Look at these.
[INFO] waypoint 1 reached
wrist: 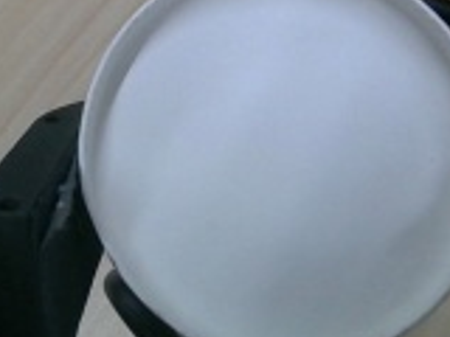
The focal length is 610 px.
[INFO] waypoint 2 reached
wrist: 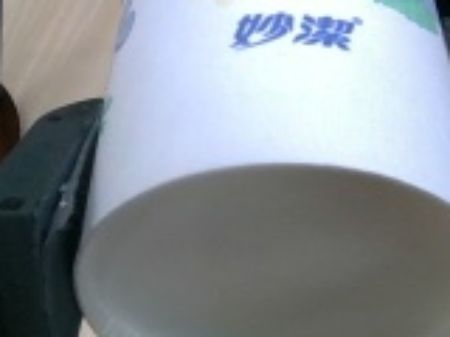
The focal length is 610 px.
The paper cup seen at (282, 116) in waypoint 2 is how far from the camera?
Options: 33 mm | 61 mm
61 mm
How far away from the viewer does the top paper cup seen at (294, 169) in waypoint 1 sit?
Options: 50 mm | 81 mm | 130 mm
81 mm
